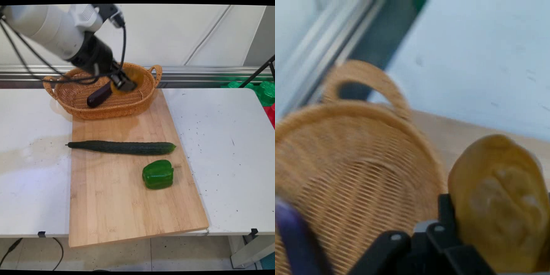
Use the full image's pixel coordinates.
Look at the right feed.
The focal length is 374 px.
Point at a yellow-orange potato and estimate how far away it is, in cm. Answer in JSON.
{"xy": [501, 201], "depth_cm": 14.5}
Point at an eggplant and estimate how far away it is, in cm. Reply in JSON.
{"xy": [299, 249], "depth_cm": 42.2}
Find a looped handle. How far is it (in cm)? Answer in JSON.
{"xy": [361, 81], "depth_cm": 40.1}
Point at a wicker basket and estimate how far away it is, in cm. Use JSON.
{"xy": [352, 180], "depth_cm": 47.0}
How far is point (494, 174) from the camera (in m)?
0.151
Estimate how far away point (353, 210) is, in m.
0.454
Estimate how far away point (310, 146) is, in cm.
47.0
